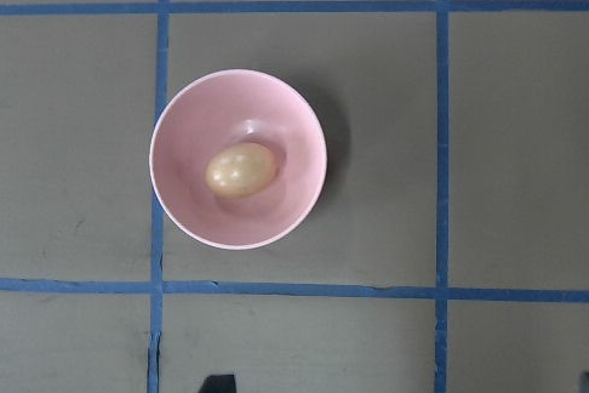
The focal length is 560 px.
- What's the distance to the egg at (242, 167) from the camera position? I need it in cm.
= 45.4
- Which way and how far, horizontally and vertically, to line the fingers up with the egg at (242, 167)? I need it in cm. Count right and down as positive.
= -10.8, -4.0
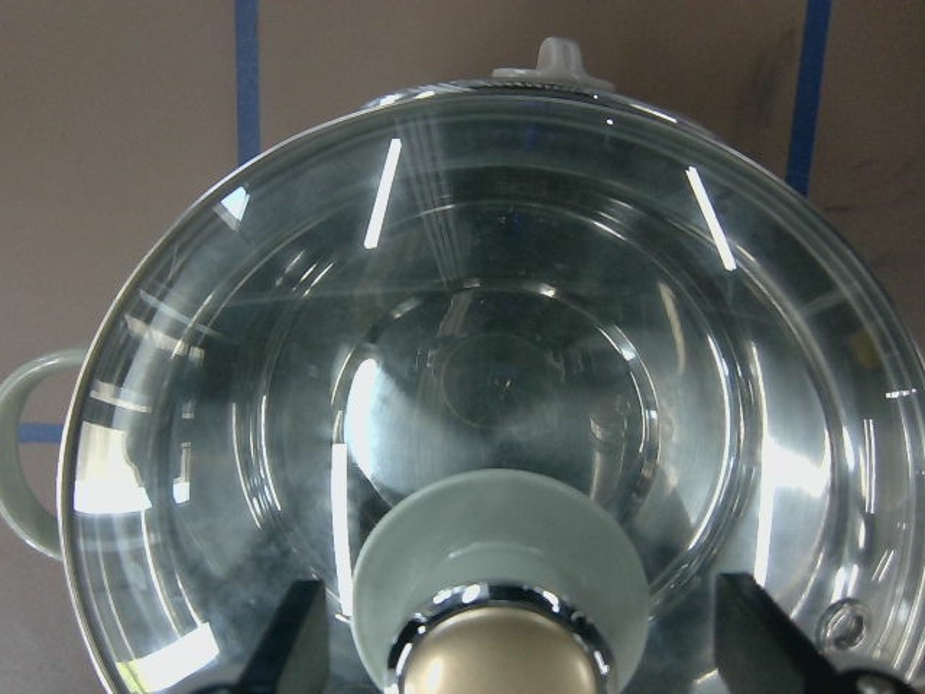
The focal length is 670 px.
- What's the distance to the lid at (675, 398) from the camera position? I need it in cm.
= 23.4
- Which way and how far, horizontally and vertically, to line the fingers up with the lid at (675, 398)? I need it in cm. Positive means right and down.
= 6.1, -3.4
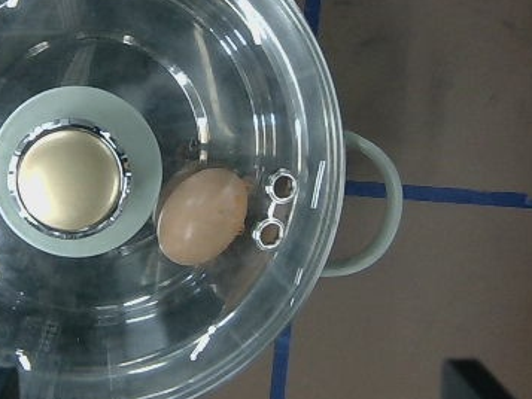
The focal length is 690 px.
- What's the distance to the lid at (75, 164) from the camera position? I need it in cm.
= 24.8
- Which way and how far, horizontally and vertically, to line the fingers up with the lid at (75, 164)? I need it in cm. Use signs: + is right and down.
= -4.8, -3.6
